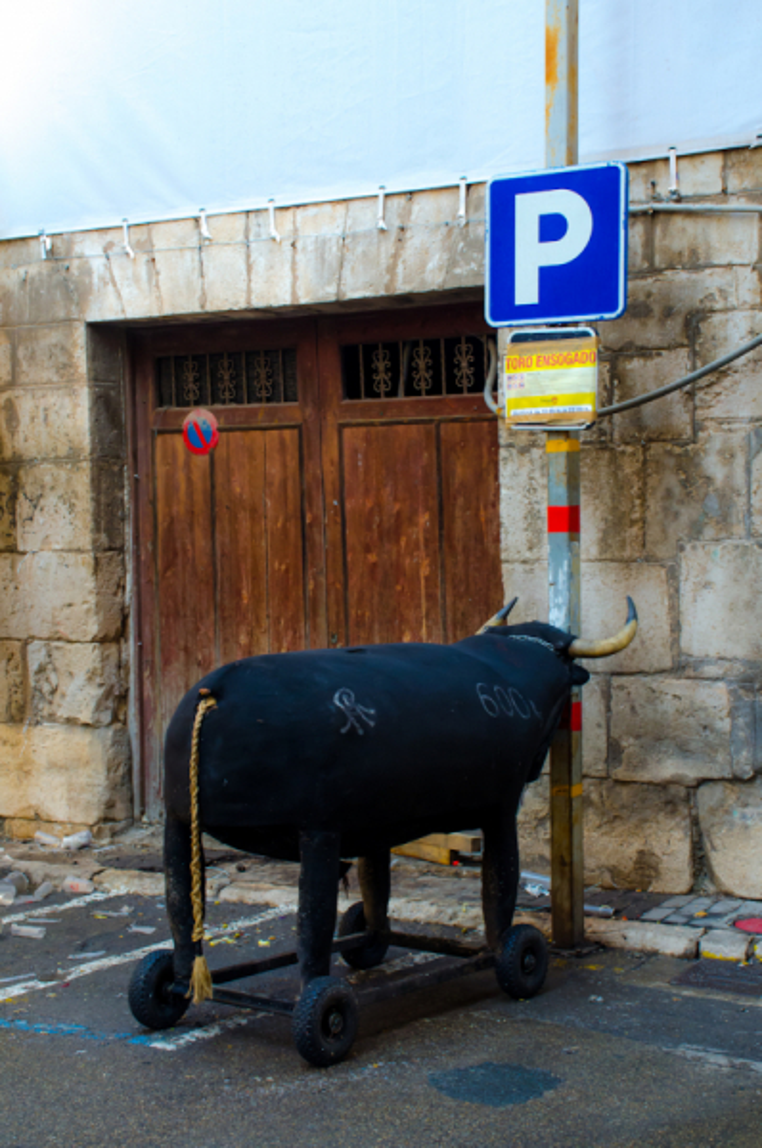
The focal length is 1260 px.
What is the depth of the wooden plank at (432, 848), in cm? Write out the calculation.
Edges: (392, 852), (482, 845)
Actual size: about 36.0 cm
Size in the image = sqrt((482 - 392)^2 + (852 - 845)^2) = 90 px
Distance from the camera = focal length * actual size / size in the image = 1260 * 36.0 / 90 = 504.0 cm
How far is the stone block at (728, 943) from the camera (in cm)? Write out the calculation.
Edges: (699, 941), (749, 946)
Actual size: about 19.7 cm
Size in the image = sqrt((749 - 699)^2 + (946 - 941)^2) = 50 px
Distance from the camera = focal length * actual size / size in the image = 1260 * 19.7 / 50 = 496.4 cm
